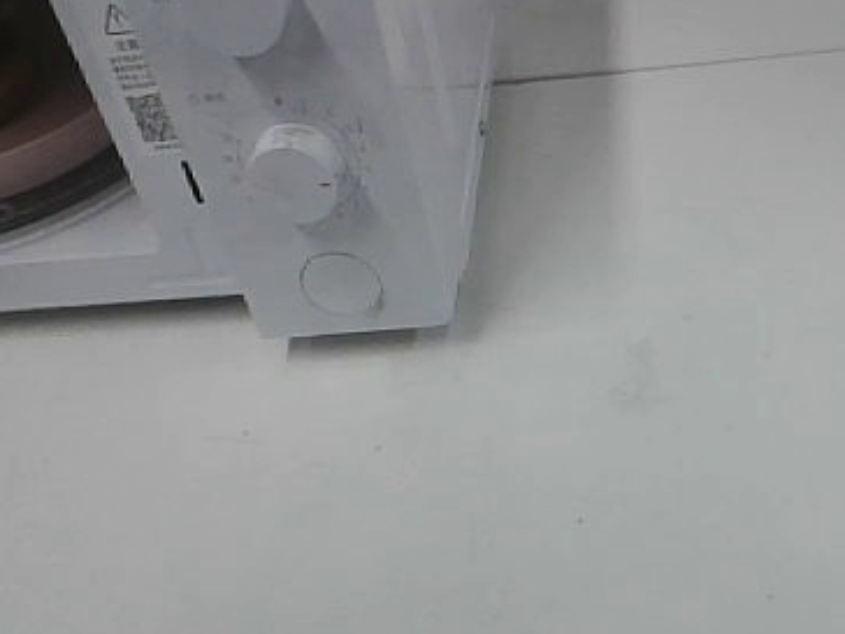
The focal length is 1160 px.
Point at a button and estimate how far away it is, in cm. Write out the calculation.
Pixel: (342, 284)
Endpoints: (302, 284), (381, 284)
Apparent span = 381 - 302 = 79 px
True span: about 3.5 cm
Distance = focal length * true span / apparent span = 1160 * 3.5 / 79 = 51.4 cm
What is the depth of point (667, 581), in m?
0.44
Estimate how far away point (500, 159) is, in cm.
64.8
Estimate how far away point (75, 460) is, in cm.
51.2
